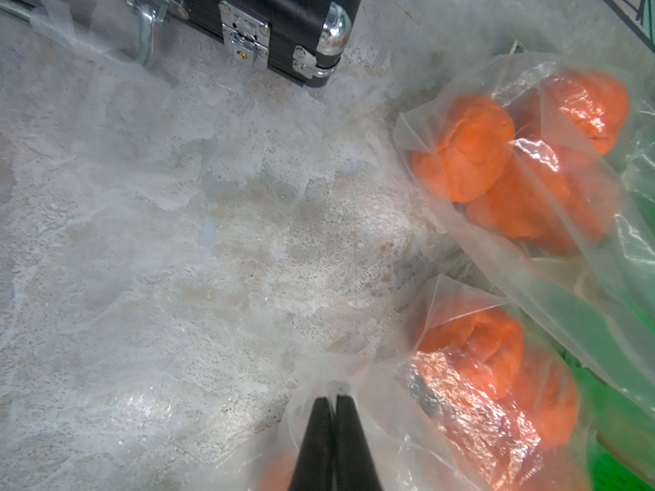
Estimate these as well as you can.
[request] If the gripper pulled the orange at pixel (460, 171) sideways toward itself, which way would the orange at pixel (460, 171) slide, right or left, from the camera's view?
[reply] left
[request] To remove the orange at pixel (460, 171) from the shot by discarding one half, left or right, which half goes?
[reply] right
